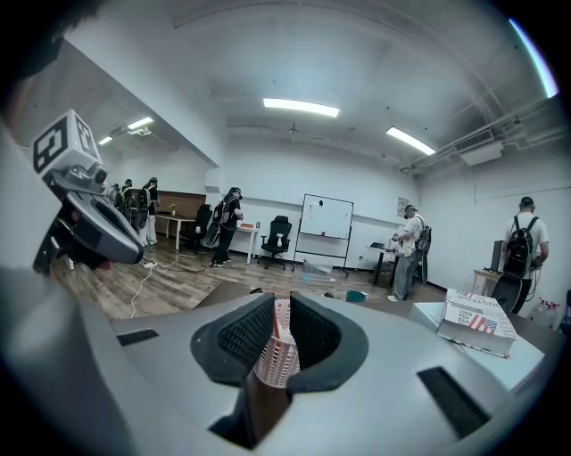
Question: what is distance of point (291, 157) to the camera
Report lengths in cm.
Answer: ~312.7 centimetres

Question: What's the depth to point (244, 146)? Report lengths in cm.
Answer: ~314.7 centimetres

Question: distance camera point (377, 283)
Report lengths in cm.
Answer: ~240.5 centimetres

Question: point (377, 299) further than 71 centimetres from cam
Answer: Yep

